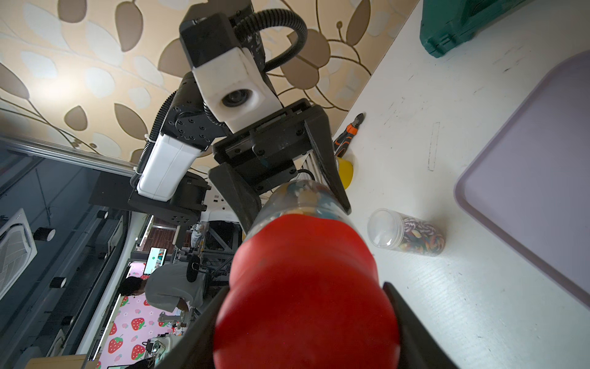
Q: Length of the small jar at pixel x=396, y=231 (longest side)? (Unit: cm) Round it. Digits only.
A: 12
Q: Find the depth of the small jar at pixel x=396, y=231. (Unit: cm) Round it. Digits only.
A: 28
